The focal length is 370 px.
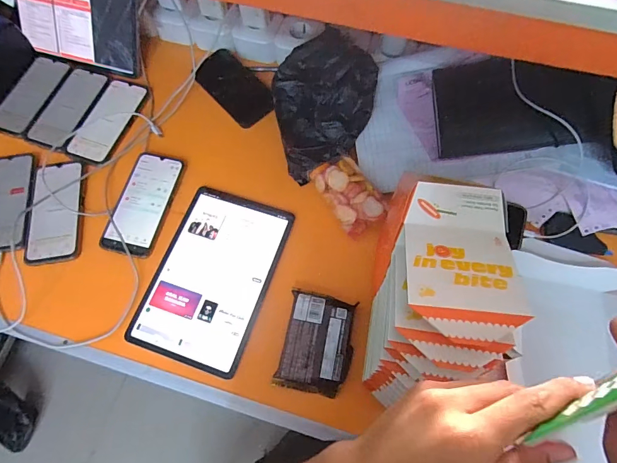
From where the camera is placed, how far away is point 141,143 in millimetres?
629

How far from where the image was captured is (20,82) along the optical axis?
658mm

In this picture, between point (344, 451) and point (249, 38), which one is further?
point (249, 38)

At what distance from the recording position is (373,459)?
0.764 ft

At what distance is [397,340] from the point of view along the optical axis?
0.359 meters

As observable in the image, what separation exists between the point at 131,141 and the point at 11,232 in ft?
0.736

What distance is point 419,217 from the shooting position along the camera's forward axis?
0.403 meters

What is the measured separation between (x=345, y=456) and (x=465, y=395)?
0.301 feet

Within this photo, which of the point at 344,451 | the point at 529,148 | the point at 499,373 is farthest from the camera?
the point at 529,148

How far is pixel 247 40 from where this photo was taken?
656 millimetres

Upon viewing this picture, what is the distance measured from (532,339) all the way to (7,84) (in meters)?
0.921

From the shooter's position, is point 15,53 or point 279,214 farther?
point 15,53

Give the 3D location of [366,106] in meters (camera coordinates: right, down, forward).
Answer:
(0.089, -0.191, 0.573)

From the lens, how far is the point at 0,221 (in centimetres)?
57.3

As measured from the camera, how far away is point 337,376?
482mm

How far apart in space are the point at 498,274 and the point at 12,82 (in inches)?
32.17

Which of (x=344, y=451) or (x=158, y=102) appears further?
(x=158, y=102)

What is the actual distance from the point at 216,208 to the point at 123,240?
0.473 feet

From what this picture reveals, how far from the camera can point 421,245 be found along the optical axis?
0.382m

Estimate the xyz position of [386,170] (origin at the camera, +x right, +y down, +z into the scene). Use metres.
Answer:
(0.120, -0.094, 0.578)

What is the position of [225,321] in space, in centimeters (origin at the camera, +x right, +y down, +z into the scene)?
(-11.5, 12.5, 51.9)

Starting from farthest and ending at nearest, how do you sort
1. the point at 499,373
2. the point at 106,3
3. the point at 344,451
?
the point at 106,3 → the point at 499,373 → the point at 344,451

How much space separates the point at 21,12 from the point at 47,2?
0.198 ft
